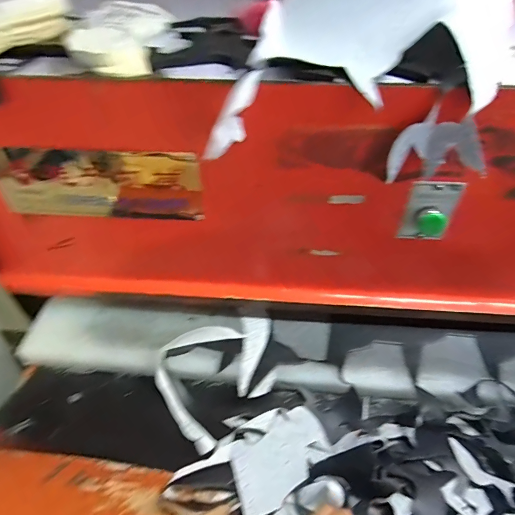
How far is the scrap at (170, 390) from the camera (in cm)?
58.1
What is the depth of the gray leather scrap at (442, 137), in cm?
39.2
